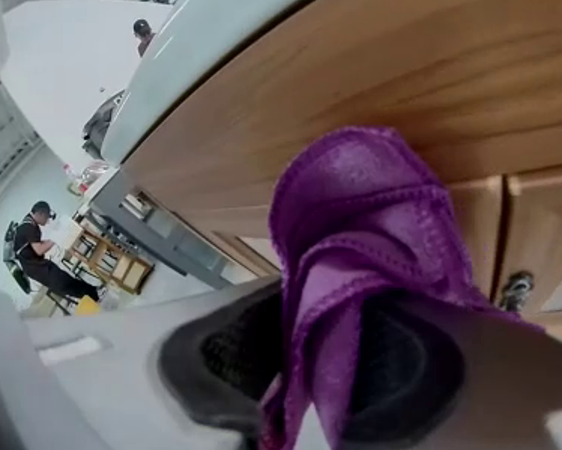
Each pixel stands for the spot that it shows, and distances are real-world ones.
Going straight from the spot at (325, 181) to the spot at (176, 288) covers 1.8 m.
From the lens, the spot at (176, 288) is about 1.6 m away.
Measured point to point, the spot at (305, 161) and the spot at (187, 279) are 1.7 m apart.
